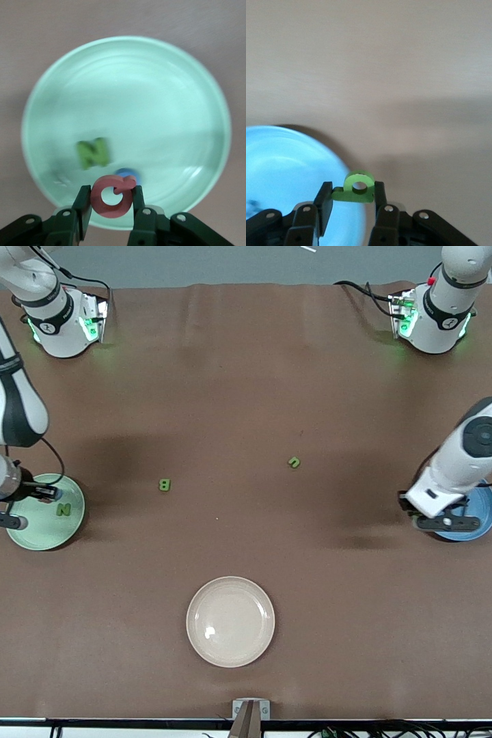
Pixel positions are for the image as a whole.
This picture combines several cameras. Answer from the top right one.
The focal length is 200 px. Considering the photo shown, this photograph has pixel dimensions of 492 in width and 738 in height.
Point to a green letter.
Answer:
(355, 187)

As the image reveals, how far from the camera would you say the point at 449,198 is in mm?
228

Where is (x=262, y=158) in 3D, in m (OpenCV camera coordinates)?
(-0.126, 0.042, 0.230)

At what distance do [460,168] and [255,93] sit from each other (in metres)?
0.25

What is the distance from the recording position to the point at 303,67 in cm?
22.1

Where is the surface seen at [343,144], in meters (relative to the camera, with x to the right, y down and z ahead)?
(-0.029, 0.024, 0.227)

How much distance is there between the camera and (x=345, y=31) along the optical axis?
0.702 feet

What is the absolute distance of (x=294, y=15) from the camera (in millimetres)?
215

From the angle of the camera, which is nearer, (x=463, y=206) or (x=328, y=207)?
(x=328, y=207)

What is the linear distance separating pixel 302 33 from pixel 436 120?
0.576 ft

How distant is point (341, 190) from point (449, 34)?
0.616ft

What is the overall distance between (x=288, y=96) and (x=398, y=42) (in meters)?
0.14

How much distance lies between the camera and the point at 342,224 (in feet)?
0.75

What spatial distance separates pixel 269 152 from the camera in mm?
228

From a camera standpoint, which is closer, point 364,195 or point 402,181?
point 364,195

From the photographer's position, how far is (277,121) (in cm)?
22.9

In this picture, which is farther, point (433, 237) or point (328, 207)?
point (328, 207)

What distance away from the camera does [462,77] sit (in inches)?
8.36
